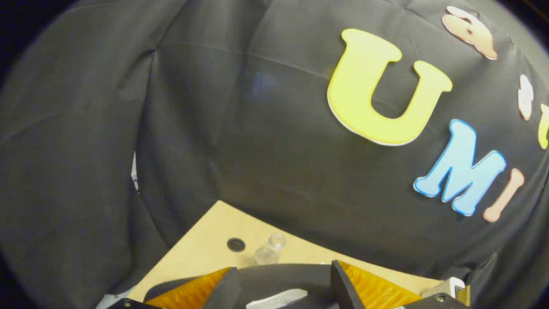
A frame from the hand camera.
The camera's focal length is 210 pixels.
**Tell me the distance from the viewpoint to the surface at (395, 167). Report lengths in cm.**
50 cm.

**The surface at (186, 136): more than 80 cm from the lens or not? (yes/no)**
No.

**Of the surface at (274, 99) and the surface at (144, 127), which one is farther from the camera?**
The surface at (144, 127).

